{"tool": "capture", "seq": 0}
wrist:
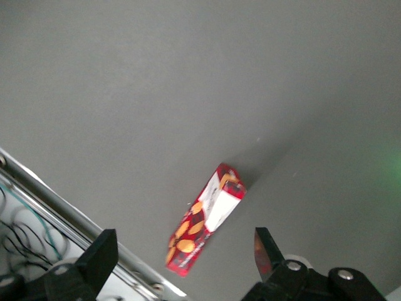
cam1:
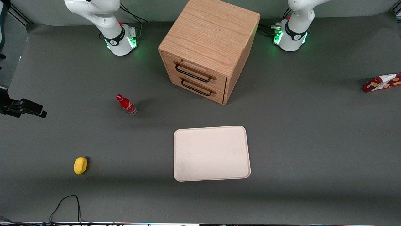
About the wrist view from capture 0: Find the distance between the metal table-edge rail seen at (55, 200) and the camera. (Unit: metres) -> 0.524 meters
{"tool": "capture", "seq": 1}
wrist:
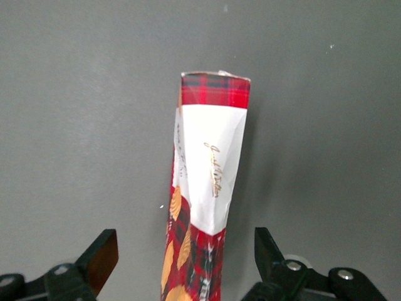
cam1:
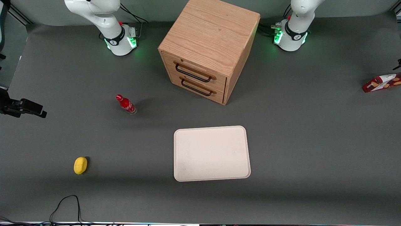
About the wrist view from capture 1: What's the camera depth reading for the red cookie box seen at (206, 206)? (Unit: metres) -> 0.124 meters
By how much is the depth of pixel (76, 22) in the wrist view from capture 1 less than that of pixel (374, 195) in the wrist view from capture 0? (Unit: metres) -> 0.310 meters
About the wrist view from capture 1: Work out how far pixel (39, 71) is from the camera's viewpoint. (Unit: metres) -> 0.227 meters
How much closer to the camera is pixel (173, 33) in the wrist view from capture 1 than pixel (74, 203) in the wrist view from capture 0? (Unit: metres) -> 0.299 meters
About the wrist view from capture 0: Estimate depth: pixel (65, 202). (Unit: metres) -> 0.527 meters
